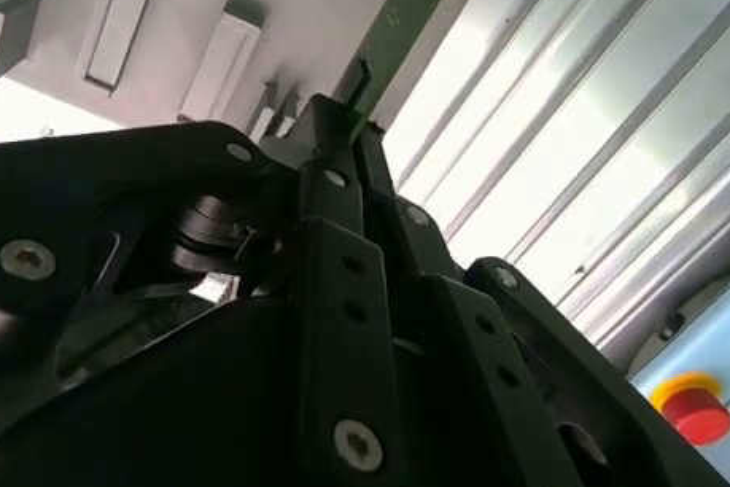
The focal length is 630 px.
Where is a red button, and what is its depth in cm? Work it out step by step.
Position in the image: (695, 411)
Endpoints: (675, 393), (722, 439)
Span in pixels = √((722 - 675)² + (439 - 393)²) = 66 px
Physical span ≈ 3.1 cm
Depth = focal length · physical span / span in pixels = 630 · 3.1 / 66 = 29.6 cm
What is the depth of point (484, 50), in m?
0.278
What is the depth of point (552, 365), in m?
0.105
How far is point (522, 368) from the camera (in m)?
0.087
